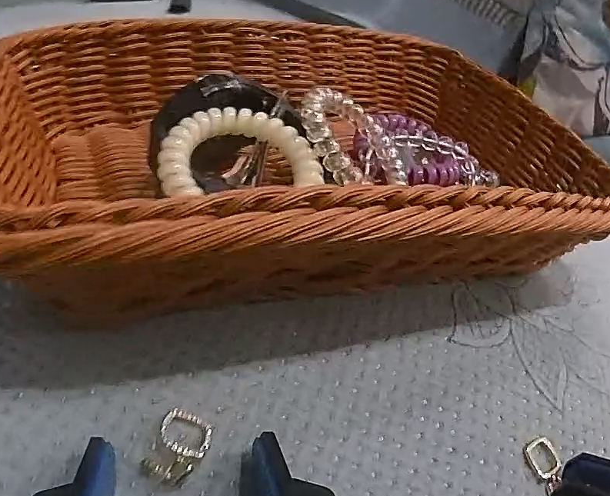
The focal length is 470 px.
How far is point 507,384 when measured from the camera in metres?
0.164

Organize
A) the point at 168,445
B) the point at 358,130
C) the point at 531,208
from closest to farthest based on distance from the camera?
1. the point at 168,445
2. the point at 531,208
3. the point at 358,130

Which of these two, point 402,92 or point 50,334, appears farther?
point 402,92

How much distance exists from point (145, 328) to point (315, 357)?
0.057 m

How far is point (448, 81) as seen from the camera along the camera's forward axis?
299mm

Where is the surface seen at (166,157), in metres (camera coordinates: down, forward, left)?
(-0.029, 0.142, 0.042)

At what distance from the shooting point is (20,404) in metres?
0.114

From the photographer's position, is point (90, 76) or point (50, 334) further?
point (90, 76)

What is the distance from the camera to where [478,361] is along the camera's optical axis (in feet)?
0.555

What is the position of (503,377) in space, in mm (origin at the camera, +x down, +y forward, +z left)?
(45, 165, -78)

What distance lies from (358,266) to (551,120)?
0.167 metres

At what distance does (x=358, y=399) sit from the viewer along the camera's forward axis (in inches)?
5.65

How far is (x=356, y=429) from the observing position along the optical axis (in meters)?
0.135

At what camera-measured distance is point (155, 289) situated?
0.130 m

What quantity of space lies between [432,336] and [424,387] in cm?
2.5

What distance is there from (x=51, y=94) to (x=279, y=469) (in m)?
0.213

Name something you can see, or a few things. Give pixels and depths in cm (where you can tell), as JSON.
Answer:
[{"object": "brown wicker basket", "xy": [264, 256]}, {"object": "small silver earring", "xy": [182, 441], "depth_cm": 11.9}, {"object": "white spiral band", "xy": [233, 129]}]

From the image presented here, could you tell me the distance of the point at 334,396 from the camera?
0.142 metres
